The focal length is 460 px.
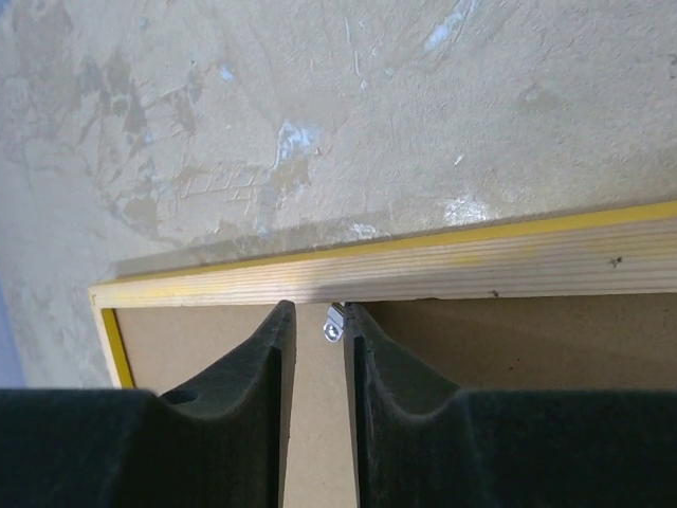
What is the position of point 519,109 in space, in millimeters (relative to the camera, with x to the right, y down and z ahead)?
(45, -36, 116)

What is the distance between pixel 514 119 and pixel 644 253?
4.4cm

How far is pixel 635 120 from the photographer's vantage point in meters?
0.101

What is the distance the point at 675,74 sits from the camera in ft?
0.312

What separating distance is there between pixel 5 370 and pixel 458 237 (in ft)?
2.235

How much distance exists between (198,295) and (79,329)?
0.225 m

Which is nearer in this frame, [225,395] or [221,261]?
[225,395]

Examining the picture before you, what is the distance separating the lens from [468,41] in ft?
0.397

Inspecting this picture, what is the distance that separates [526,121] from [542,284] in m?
0.041

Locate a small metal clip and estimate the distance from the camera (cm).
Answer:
[334,325], 17.1 cm

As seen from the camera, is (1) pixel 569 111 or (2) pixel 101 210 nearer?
(1) pixel 569 111

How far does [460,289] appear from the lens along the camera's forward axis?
136 millimetres

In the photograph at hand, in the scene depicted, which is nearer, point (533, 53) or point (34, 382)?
point (533, 53)

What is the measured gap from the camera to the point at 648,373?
0.111m

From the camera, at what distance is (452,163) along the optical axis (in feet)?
0.429

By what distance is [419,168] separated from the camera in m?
0.138

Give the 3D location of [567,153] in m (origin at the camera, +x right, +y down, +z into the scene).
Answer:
(0.055, -0.024, 0.111)

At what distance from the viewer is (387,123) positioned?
142 mm
